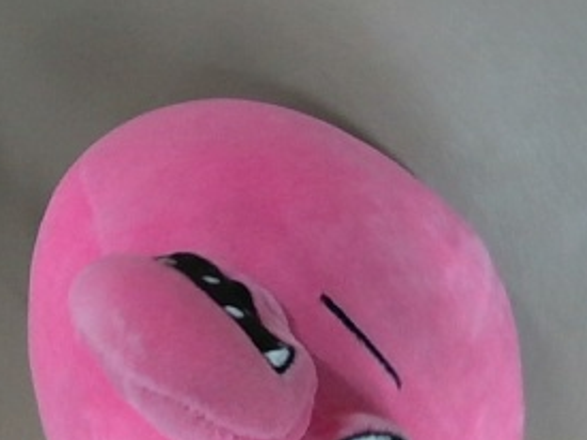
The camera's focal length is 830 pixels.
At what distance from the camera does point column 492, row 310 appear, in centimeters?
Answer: Around 26.4cm
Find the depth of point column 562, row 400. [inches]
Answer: Around 13.2in
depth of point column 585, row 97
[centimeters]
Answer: Around 31.6cm
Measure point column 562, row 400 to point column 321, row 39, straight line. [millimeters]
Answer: Around 176mm
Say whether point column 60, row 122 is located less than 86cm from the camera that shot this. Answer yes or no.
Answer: Yes
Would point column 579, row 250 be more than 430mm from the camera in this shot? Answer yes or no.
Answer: No
